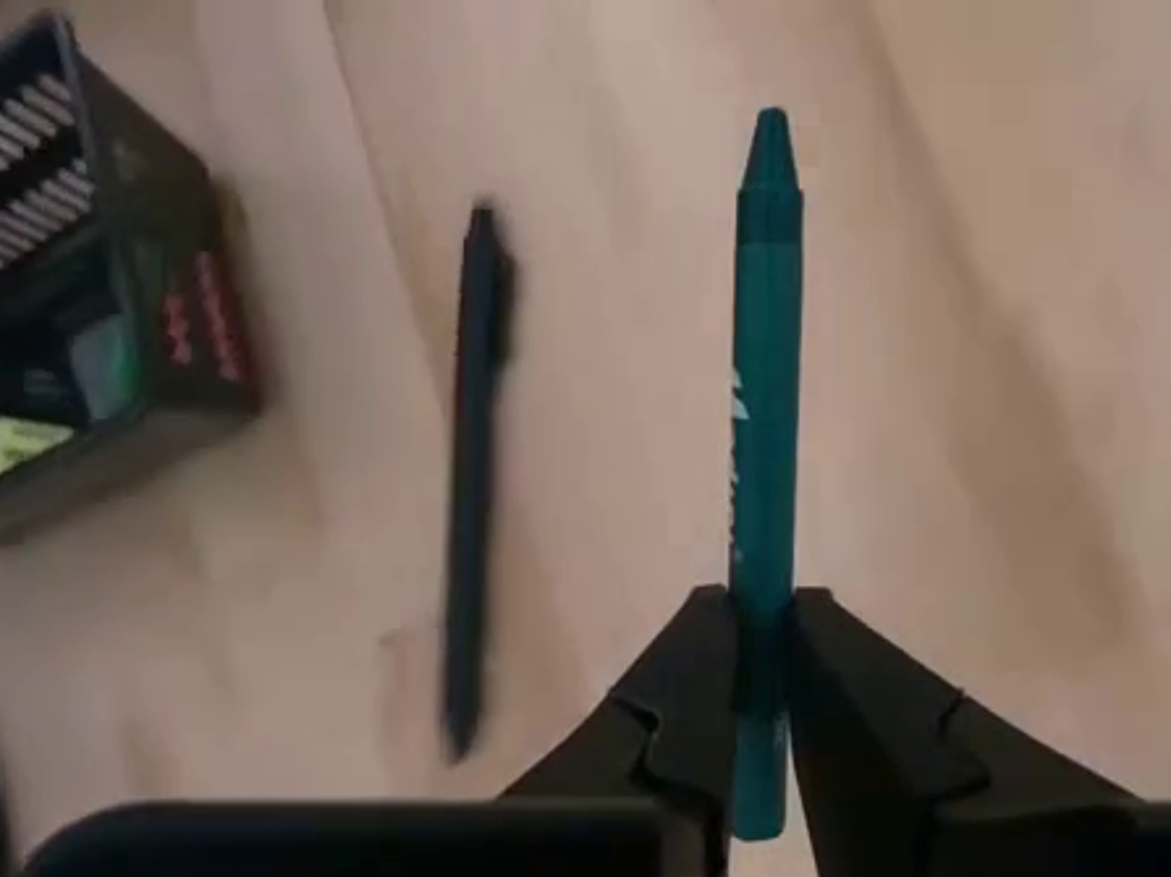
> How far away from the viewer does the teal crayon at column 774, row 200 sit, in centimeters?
The teal crayon at column 774, row 200 sits about 9.2 cm away.
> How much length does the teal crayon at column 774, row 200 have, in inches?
3.4 in or so.
